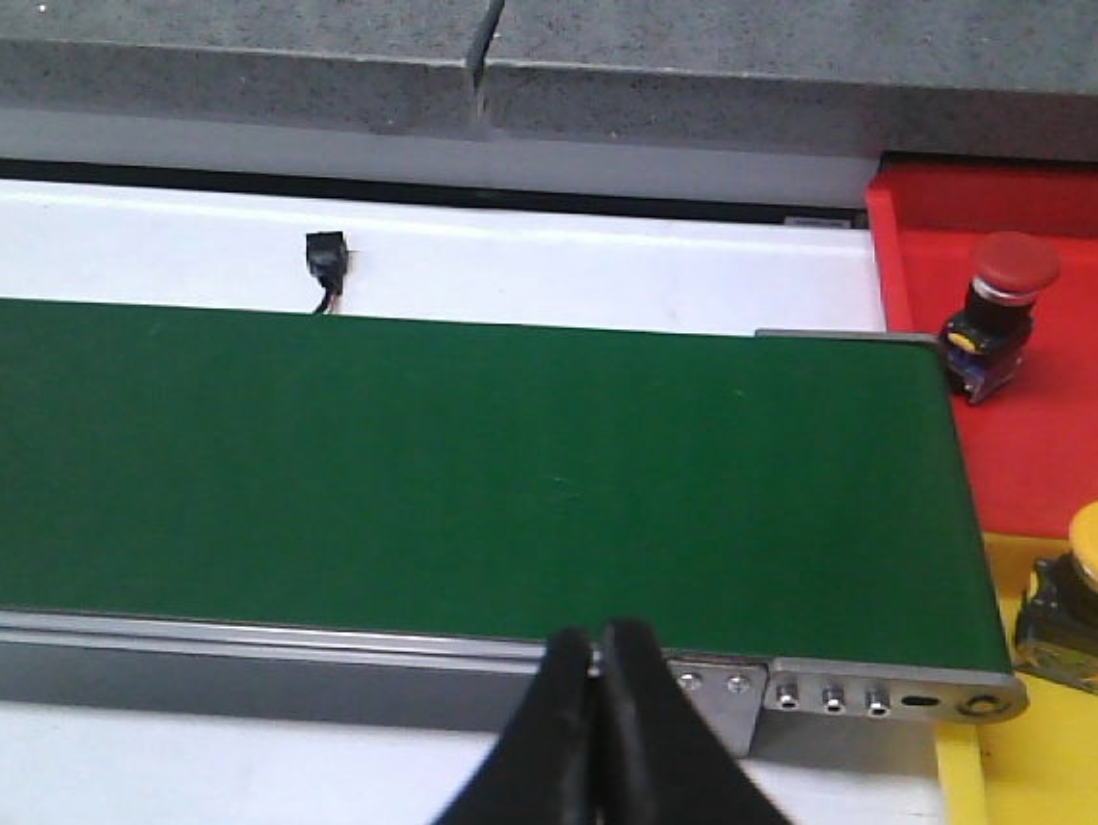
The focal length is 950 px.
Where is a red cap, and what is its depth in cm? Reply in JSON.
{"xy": [1012, 261], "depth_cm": 41.4}
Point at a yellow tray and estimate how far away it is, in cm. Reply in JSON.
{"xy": [1081, 800], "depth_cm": 33.8}
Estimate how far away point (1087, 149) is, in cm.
49.4
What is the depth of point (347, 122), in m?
0.526
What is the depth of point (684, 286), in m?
0.524
